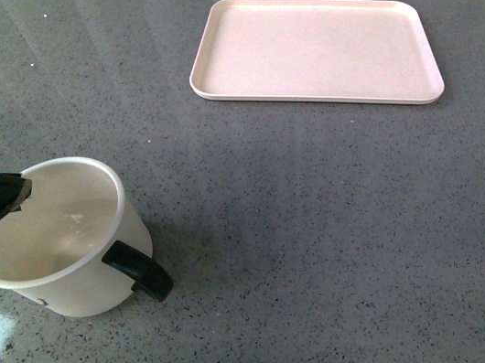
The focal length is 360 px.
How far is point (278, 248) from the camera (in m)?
0.32
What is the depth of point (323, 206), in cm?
34.3
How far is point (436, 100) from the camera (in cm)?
43.7
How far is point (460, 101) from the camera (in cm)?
43.6
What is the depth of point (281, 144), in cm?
38.7
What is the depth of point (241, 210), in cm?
33.7
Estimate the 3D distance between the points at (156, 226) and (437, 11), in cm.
51.7
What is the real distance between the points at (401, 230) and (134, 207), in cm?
24.9
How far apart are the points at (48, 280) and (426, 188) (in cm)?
31.8
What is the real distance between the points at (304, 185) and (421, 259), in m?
0.12
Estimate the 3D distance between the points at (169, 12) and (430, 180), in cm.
45.9
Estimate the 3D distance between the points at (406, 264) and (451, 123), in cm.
18.7
